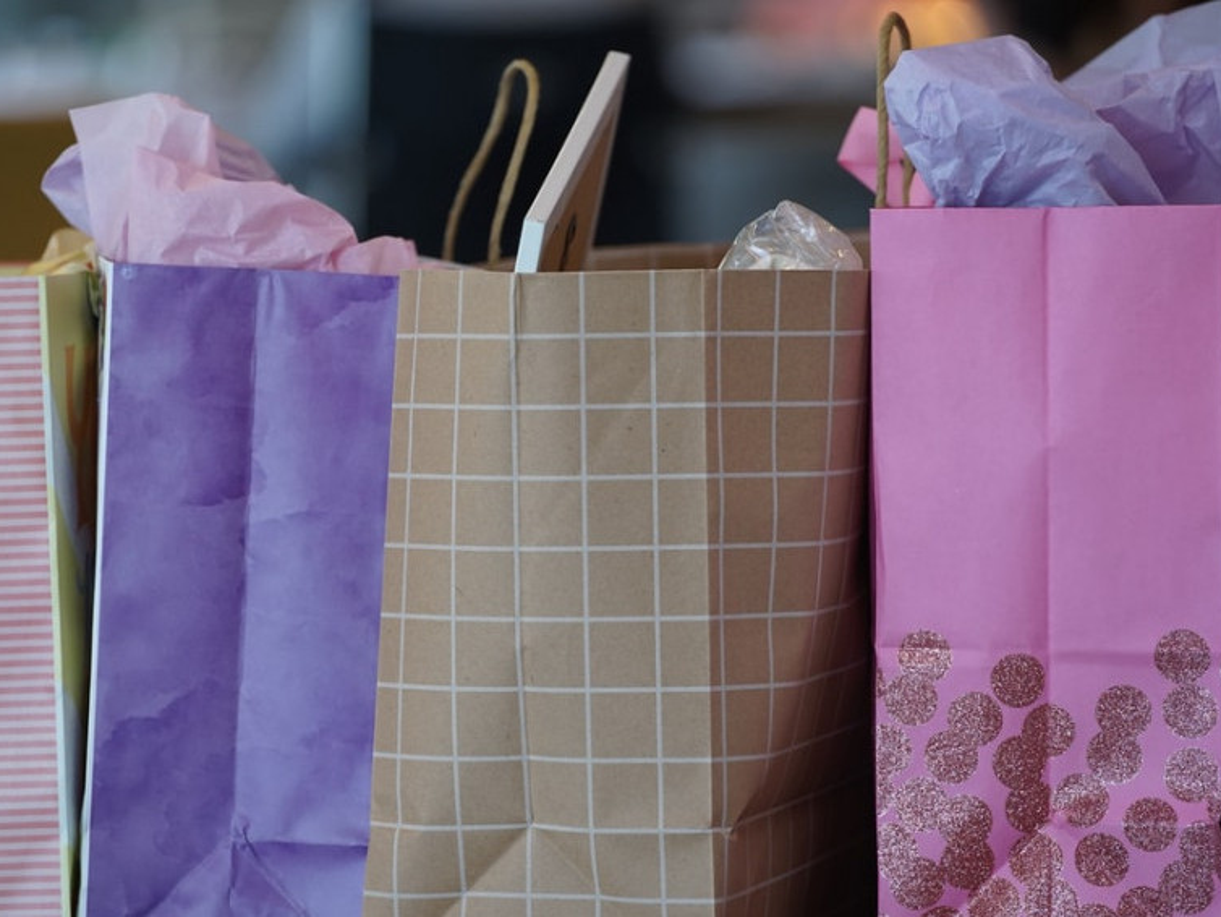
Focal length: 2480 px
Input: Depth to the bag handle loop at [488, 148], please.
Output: 107.4 cm
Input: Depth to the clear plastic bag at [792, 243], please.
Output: 89.4 cm
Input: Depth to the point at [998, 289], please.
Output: 84.2 cm
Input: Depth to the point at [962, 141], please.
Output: 85.3 cm
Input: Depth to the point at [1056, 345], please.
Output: 84.0 cm
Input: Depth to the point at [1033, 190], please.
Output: 86.0 cm
